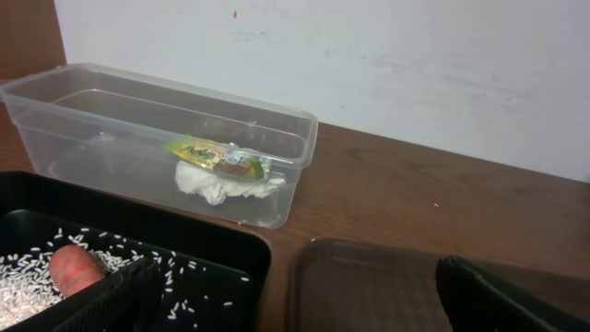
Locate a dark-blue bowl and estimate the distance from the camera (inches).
Dark-blue bowl not visible
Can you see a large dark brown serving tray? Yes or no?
Yes
